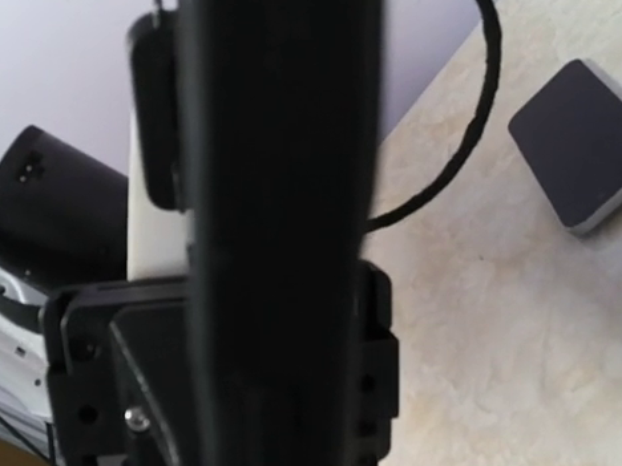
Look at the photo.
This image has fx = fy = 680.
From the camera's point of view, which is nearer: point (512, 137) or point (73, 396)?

point (73, 396)

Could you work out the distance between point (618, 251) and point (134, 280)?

252 mm

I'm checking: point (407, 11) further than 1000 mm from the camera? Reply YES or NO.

NO

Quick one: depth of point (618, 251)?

337 mm

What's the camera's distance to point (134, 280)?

202 mm

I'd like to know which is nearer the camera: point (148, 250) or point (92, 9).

point (148, 250)

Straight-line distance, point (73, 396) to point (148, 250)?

49 mm

